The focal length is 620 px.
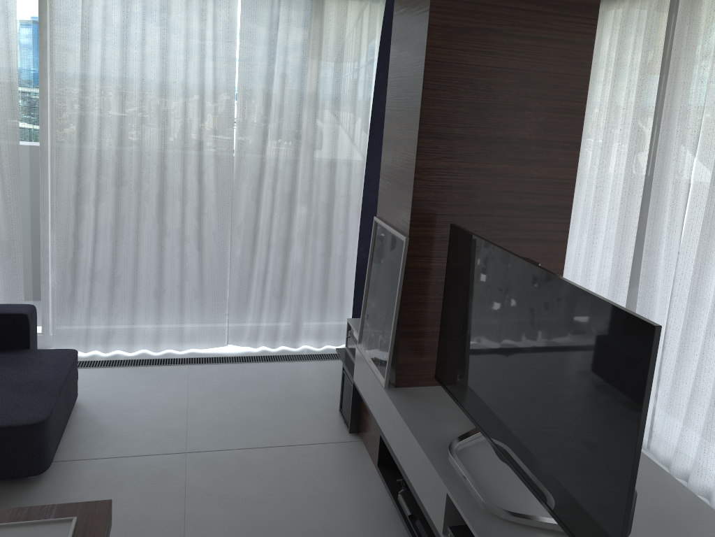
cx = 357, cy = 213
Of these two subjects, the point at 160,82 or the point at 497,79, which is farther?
the point at 160,82

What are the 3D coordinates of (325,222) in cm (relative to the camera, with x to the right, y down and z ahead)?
(-22, 7, 431)

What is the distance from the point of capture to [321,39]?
4085 mm

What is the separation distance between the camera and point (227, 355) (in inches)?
167

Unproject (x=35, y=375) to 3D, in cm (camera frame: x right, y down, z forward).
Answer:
(-161, 81, 309)

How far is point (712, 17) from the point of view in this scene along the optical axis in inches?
118

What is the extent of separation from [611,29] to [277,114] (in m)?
2.15

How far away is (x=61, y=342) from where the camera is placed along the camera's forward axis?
4.03 m

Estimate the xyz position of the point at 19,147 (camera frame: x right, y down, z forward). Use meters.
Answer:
(-2.14, -0.41, 3.91)

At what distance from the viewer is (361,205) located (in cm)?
437

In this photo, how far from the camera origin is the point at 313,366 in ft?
13.7

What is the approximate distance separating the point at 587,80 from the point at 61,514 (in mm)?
2671

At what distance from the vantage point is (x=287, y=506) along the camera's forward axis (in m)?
2.71

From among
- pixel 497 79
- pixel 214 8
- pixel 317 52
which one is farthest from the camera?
pixel 317 52

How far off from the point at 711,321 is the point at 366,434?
1.79 m

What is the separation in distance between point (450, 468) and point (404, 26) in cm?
187

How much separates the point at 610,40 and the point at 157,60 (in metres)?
2.80

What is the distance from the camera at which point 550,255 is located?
9.47 ft

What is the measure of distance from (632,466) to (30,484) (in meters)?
2.51

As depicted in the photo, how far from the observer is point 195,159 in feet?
13.3

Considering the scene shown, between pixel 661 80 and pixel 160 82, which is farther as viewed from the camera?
pixel 160 82

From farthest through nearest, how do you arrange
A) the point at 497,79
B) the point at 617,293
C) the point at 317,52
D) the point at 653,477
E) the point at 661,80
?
the point at 317,52 > the point at 617,293 > the point at 661,80 > the point at 497,79 > the point at 653,477

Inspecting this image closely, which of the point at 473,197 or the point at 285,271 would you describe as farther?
the point at 285,271
